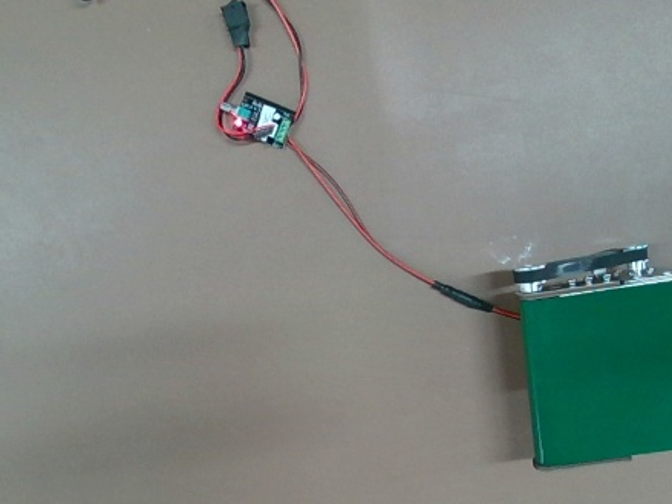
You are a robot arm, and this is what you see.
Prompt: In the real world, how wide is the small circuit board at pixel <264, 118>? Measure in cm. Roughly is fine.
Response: 3

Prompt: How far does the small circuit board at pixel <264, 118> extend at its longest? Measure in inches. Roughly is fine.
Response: 2

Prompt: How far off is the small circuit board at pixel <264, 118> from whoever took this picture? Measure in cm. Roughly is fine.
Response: 53

